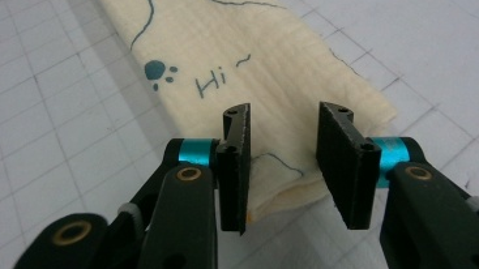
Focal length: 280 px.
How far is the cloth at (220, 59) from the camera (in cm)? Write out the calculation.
Physical size ≈ 7.0 cm
Endpoints: (164, 105), (285, 7)
Apparent size = √((285 − 164)² + (105 − 7)²) = 156 px
Distance from the camera = focal length × physical size ÷ apparent size = 280 × 7.0 ÷ 156 = 12.6 cm
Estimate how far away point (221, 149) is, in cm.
7.1
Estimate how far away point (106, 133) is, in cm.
12.8
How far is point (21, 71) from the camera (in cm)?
15.0
